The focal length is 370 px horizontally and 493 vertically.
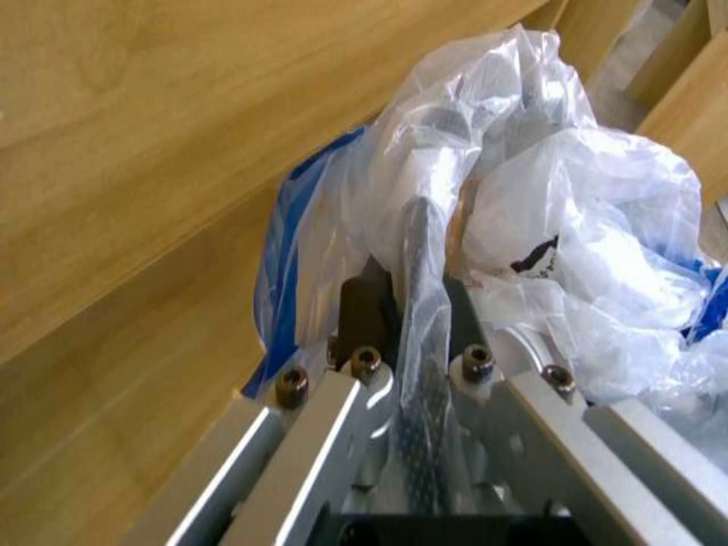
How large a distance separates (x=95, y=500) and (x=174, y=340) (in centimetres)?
12.9

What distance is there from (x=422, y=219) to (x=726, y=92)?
1140 millimetres

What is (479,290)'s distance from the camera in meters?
0.160

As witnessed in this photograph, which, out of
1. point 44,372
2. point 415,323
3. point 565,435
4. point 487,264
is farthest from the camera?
point 44,372

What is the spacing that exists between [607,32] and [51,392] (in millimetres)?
634

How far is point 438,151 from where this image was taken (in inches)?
5.49

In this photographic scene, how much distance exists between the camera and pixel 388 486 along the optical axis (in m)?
0.098

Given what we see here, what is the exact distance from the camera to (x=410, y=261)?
0.399 ft

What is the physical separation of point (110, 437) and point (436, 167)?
1.221ft

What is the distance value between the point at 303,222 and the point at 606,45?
1.380 ft

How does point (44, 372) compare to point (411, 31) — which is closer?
point (411, 31)

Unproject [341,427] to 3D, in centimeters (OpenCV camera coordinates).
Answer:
(-0.4, 2.5, 8.0)

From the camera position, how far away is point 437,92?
0.148 metres

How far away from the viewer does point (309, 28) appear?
5.62 inches

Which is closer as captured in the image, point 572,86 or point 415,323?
point 415,323

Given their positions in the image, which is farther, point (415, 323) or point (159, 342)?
point (159, 342)

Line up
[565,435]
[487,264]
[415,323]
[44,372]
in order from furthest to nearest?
[44,372], [487,264], [415,323], [565,435]

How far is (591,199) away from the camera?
0.575 feet

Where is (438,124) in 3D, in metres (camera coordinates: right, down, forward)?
(0.030, -0.045, 0.147)

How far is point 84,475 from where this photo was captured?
0.332 m

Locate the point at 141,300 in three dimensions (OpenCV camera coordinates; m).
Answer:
(-0.248, 0.021, 0.414)

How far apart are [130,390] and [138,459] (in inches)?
2.15

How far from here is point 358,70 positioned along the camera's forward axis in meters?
0.184
